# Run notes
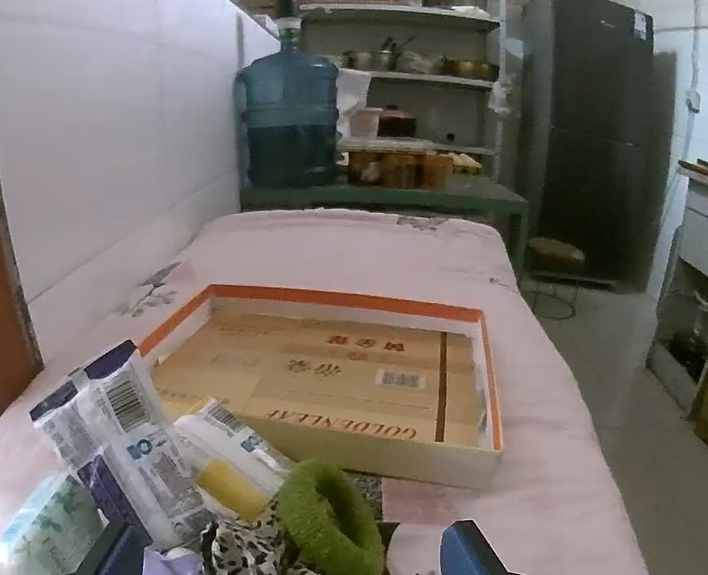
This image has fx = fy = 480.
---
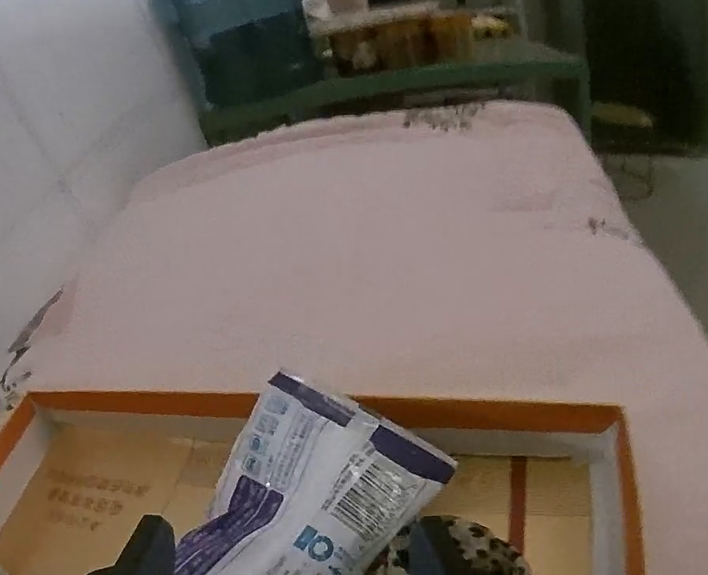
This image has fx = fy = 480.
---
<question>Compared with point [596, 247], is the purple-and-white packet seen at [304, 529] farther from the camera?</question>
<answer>No.</answer>
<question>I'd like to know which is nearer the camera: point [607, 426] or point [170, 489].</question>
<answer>Point [607, 426].</answer>
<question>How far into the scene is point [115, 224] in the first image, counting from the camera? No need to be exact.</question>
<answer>0.6 m.</answer>
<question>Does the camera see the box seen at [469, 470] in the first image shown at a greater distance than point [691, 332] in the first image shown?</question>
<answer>No.</answer>
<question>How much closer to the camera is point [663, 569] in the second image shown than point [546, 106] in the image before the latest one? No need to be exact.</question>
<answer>2.0 m.</answer>
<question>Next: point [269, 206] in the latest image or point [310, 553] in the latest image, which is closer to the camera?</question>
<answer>Point [310, 553] in the latest image.</answer>
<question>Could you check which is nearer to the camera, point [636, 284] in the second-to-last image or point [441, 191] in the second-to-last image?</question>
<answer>Point [441, 191] in the second-to-last image.</answer>
